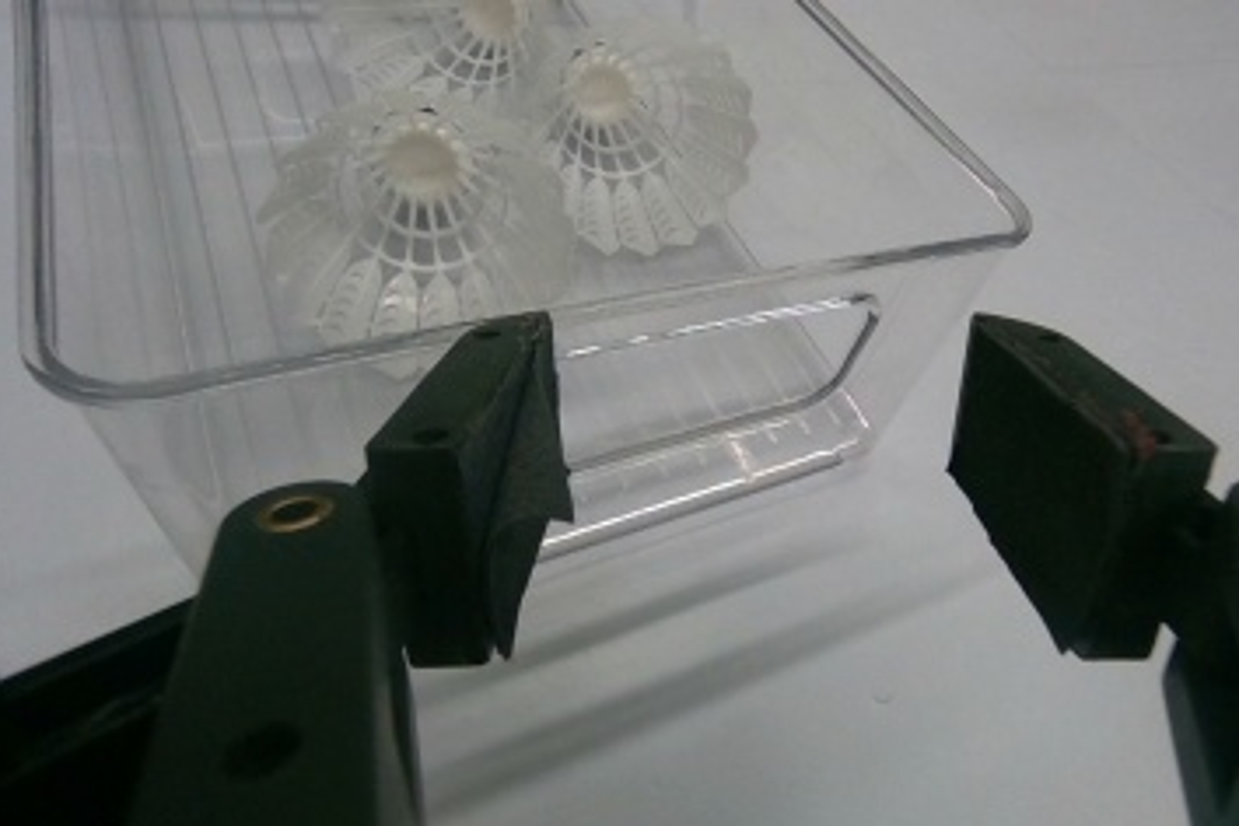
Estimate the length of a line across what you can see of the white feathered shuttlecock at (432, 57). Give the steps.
Real size: about 6.5 cm
Endpoints: (337, 57), (540, 57)
Size in the image = 540 - 337 = 203 px
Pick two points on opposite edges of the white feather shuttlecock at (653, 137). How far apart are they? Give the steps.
Real size: about 6.2 cm
Endpoints: (543, 144), (753, 131)
Size in the image = sqrt((753 - 543)^2 + (144 - 131)^2) = 210 px
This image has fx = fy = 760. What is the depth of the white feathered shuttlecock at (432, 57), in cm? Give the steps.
Distance = focal length * real size / size in the image = 760 * 6.5 / 203 = 24.3 cm
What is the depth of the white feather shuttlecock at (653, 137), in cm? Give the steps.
Distance = focal length * real size / size in the image = 760 * 6.2 / 210 = 22.4 cm
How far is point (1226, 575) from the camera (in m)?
0.07
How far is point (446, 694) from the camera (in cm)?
14.2
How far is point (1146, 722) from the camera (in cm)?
17.5
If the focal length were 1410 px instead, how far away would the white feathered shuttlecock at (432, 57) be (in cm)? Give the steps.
Distance = focal length * real size / size in the image = 1410 * 6.5 / 203 = 45.1 cm
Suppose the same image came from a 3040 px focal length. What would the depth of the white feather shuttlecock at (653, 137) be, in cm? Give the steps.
Distance = focal length * real size / size in the image = 3040 * 6.2 / 210 = 89.8 cm
